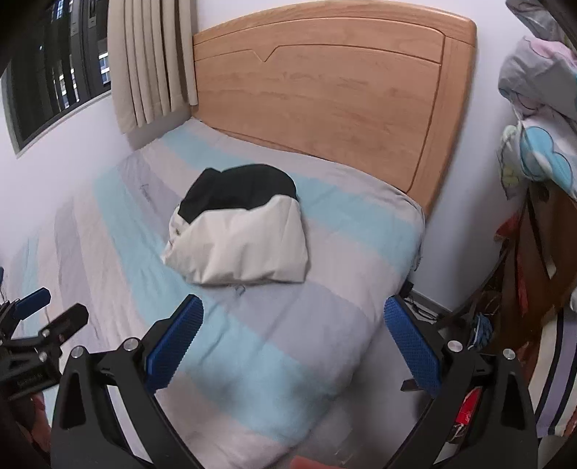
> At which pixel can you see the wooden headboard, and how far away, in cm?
(326,92), 57.4 centimeters
